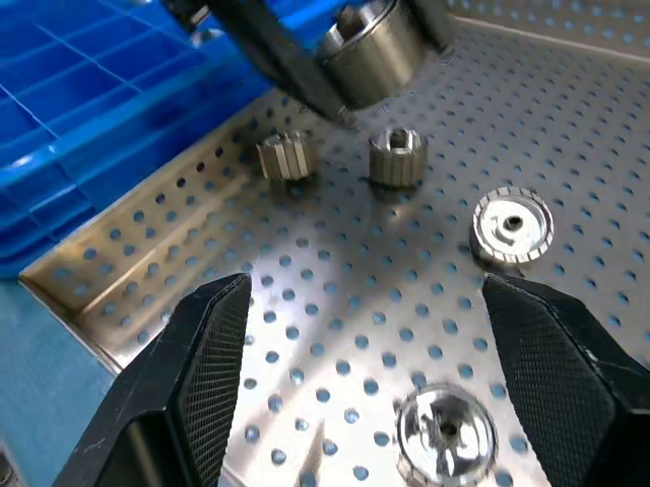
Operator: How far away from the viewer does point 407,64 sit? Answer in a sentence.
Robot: The camera is 13.0 centimetres from point 407,64.
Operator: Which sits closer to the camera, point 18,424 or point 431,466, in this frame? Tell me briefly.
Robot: Going with point 431,466.
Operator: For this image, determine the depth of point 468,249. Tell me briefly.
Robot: Close to 21.4 centimetres.
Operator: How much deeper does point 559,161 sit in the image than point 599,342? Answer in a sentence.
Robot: Point 559,161 is 17.9 centimetres farther back.
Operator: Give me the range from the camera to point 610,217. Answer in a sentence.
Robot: The camera is 21.8 centimetres from point 610,217.
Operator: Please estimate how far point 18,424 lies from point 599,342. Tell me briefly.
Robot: Roughly 21.9 centimetres.
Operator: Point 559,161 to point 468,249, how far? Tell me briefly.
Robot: Roughly 9.3 centimetres in a straight line.
